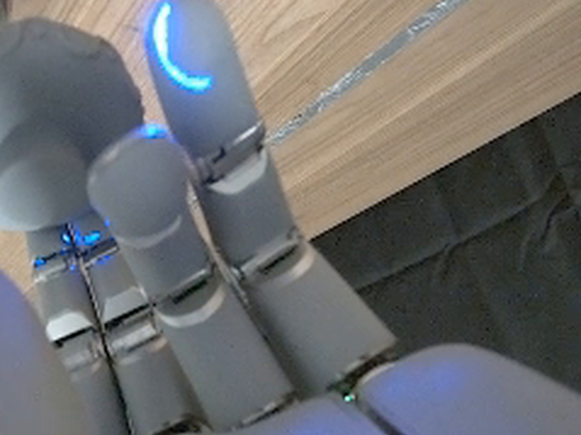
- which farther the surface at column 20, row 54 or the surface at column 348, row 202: the surface at column 348, row 202
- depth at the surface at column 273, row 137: 48.8 cm
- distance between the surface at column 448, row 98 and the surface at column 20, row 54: 46.0 cm
